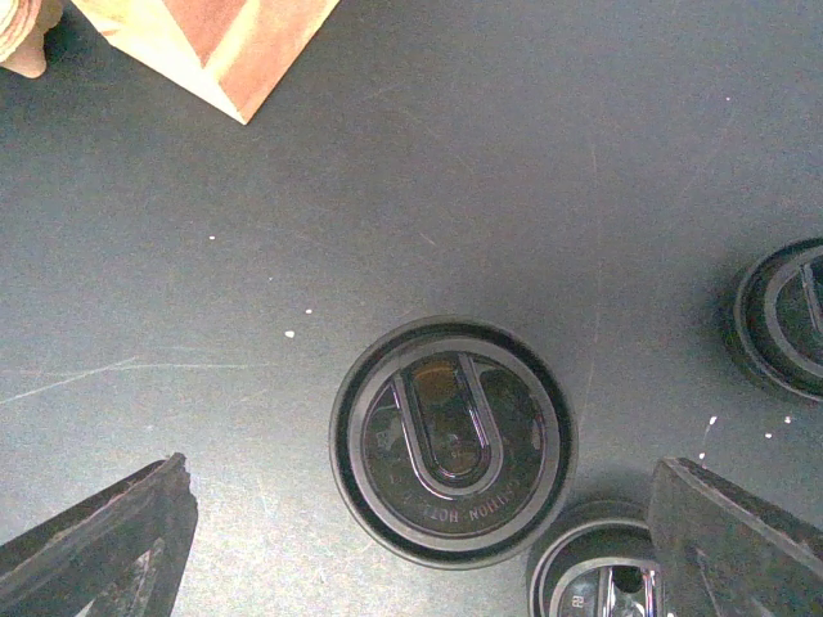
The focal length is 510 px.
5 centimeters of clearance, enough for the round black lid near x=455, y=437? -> No.
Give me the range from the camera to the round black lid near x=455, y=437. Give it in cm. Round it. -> 17
